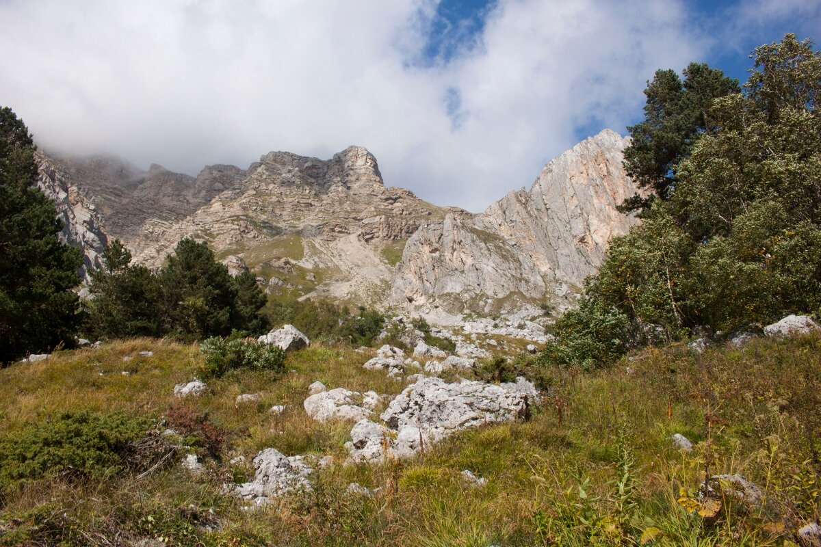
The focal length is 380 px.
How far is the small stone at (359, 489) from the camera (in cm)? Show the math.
Opposite edges: (346, 487), (372, 492)
Physical span ≈ 33.8 cm
Apparent span = √((372 − 346)² + (492 − 487)²) = 26 px
Depth = focal length × physical span / apparent span = 380 × 33.8 / 26 = 494.0 cm
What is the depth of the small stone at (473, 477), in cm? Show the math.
Opposite edges: (461, 472), (485, 484)
Physical span ≈ 37.1 cm
Apparent span = √((485 − 461)² + (484 − 472)²) = 27 px
Depth = focal length × physical span / apparent span = 380 × 37.1 / 27 = 522.1 cm
